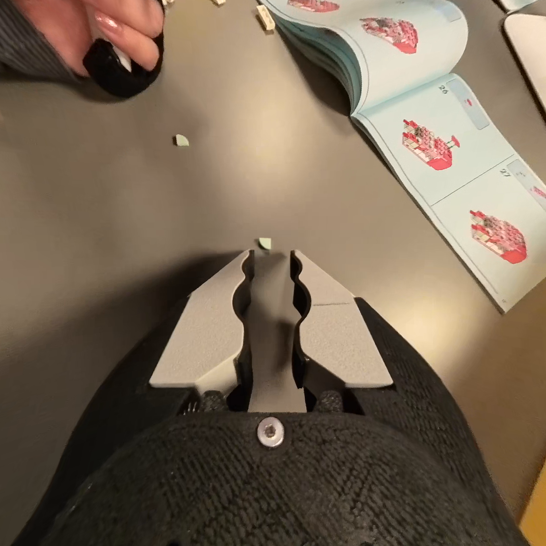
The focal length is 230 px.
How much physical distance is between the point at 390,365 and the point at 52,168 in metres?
0.222

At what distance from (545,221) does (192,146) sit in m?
0.298

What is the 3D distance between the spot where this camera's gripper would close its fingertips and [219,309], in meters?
0.073

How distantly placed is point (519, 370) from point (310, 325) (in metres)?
0.185

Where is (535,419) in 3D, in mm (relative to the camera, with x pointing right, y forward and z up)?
(177, 154, -99)

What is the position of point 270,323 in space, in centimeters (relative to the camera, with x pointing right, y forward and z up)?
(-0.2, 14.7, -3.2)

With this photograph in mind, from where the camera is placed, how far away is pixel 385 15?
0.609 feet

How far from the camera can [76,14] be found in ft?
0.469

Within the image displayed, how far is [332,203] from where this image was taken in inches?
6.87

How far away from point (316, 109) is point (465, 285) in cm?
18.4

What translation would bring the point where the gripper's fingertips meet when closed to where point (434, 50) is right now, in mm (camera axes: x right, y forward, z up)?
(136, 39, 173)

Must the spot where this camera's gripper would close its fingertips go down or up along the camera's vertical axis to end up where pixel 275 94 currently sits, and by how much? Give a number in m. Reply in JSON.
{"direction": "up", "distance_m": 0.136}

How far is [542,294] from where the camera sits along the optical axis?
0.179 m

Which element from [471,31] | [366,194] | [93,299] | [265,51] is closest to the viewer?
[93,299]

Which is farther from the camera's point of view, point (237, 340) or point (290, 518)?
point (237, 340)

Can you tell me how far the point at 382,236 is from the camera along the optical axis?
0.174 m

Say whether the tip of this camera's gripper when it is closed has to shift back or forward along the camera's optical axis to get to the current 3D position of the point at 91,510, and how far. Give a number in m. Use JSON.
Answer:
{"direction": "back", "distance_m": 0.113}

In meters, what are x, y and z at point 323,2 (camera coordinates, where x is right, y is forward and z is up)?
(0.048, 0.219, 0.258)

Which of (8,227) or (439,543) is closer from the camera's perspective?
(439,543)

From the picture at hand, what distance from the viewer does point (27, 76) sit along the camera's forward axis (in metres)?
0.165

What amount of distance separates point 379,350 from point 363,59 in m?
0.208

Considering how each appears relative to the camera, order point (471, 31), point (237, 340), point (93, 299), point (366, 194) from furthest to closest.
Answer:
point (471, 31)
point (366, 194)
point (93, 299)
point (237, 340)

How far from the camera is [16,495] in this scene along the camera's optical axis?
0.365 ft

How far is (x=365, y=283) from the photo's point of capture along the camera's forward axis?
0.533 ft

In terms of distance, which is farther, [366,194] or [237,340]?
[366,194]

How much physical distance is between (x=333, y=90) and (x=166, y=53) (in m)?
0.142

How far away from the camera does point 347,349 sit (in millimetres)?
73
